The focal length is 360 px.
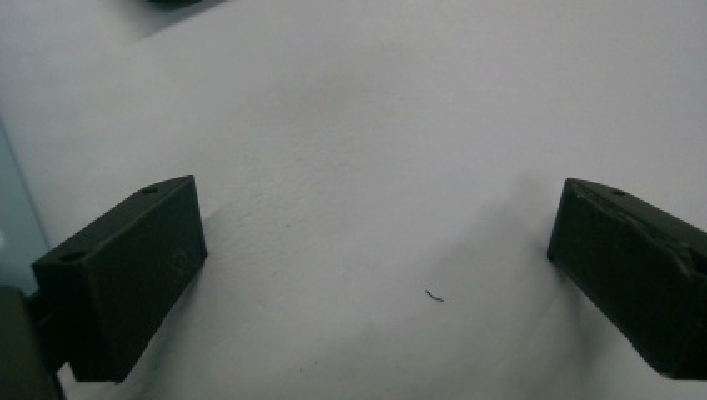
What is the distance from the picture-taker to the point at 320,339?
8.7 cm

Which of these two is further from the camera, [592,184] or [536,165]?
[536,165]

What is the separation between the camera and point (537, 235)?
10.0 centimetres

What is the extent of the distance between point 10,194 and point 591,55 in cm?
18.9

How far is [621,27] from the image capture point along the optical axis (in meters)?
0.14

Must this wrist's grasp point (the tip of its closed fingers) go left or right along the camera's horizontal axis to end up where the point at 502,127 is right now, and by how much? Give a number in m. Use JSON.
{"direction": "right", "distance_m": 0.043}

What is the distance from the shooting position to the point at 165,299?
73 mm

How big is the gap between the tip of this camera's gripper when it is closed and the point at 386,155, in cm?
1.0

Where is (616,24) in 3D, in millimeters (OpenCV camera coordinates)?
(99, -67, 135)

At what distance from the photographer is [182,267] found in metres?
0.08

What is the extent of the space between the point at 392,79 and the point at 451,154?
0.03m

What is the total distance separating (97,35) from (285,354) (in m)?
0.12

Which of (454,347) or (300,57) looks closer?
(454,347)

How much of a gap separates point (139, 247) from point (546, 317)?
0.306ft

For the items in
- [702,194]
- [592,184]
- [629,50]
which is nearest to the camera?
[592,184]

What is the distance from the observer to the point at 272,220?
0.10 m

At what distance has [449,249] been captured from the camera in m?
0.10

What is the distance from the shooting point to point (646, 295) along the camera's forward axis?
61 millimetres

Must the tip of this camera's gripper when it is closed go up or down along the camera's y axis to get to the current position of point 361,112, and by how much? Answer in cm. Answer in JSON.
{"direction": "up", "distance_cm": 2.3}

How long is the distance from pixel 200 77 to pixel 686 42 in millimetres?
175

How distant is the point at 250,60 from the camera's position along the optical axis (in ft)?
0.40

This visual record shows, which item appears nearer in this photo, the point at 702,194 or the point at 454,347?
the point at 454,347

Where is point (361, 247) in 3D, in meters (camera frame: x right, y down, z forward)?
(0.002, 0.013, 0.097)

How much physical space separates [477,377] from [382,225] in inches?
1.70

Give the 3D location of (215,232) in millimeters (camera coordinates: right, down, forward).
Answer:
(-37, 9, 97)

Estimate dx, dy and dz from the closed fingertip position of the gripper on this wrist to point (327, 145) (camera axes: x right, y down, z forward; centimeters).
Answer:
(-1.3, -1.2, 0.2)

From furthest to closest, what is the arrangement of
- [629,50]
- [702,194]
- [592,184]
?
[629,50] > [702,194] > [592,184]
